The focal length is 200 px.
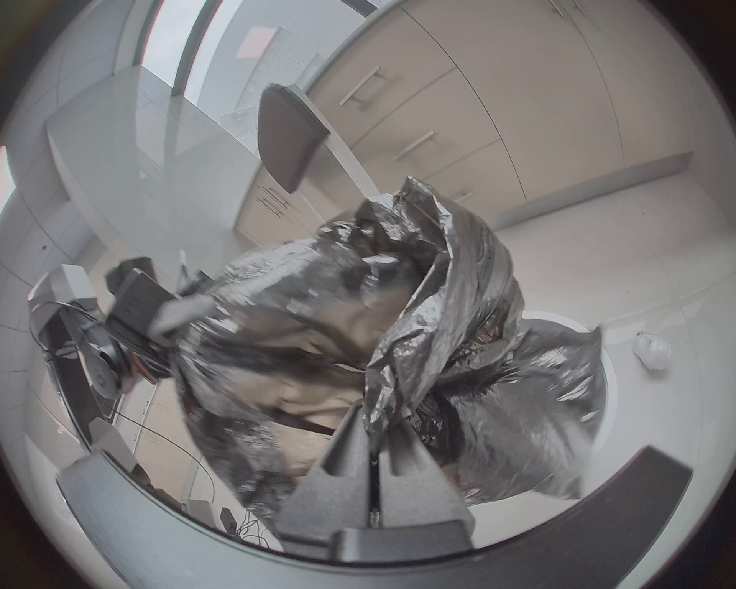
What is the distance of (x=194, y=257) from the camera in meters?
0.821

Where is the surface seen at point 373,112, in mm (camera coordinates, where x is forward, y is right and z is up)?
(435, 15, 506)

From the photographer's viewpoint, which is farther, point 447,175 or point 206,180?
point 206,180

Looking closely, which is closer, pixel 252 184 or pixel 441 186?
pixel 441 186

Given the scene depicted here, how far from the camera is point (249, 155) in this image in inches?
43.99

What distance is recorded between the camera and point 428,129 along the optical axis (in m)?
0.438

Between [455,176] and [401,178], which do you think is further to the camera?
[401,178]

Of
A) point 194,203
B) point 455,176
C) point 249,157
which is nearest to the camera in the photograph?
point 455,176

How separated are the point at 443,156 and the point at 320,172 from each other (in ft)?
1.389

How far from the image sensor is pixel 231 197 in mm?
1009

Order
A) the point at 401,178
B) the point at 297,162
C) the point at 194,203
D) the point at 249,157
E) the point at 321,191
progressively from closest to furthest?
the point at 297,162 → the point at 401,178 → the point at 321,191 → the point at 194,203 → the point at 249,157

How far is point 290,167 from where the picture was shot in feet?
1.578

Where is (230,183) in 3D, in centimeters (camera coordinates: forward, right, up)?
(101.0, -88.4, 70.7)

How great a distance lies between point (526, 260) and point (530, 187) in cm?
23.1

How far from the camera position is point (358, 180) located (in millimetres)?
402

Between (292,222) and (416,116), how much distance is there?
26.99 inches

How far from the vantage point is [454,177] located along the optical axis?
0.532 metres

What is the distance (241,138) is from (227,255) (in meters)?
0.913

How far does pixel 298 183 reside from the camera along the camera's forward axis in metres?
0.566

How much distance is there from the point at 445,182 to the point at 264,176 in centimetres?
70.2

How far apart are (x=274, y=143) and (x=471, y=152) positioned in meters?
0.548

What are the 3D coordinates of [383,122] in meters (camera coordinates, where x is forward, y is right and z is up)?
(0.452, 0.043, 0.486)

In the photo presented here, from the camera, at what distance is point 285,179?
0.560 m
